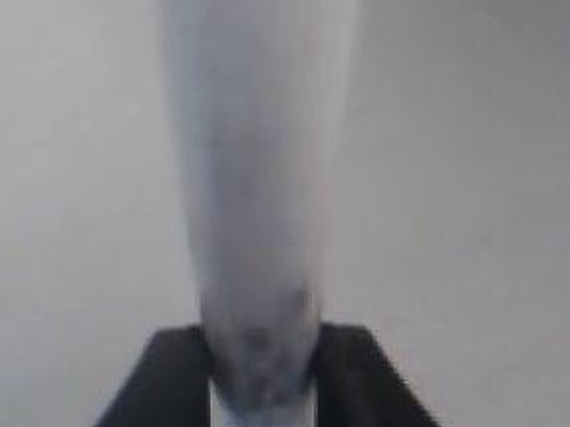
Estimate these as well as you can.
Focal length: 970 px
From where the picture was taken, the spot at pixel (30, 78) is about 14.4 inches away.
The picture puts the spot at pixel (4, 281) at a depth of 16.2 inches.
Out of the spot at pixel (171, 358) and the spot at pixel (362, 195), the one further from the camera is the spot at pixel (362, 195).
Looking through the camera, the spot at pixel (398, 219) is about 11.4 inches away.
